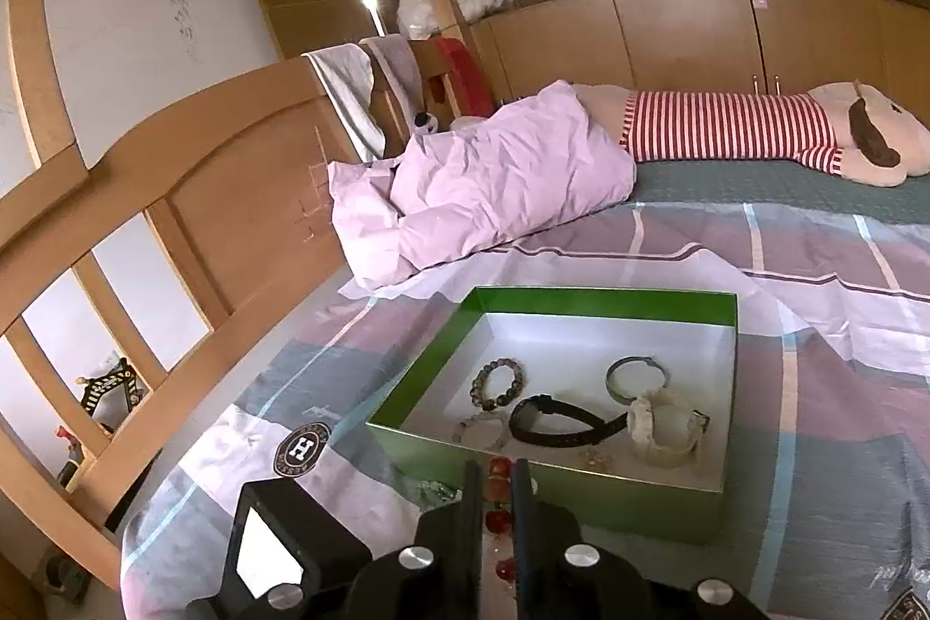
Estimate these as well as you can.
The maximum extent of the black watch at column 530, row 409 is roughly 0.087 m.
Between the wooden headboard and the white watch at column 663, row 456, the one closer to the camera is the white watch.
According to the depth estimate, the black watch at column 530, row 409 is 0.379 m from the camera.
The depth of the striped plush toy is 0.695 m.
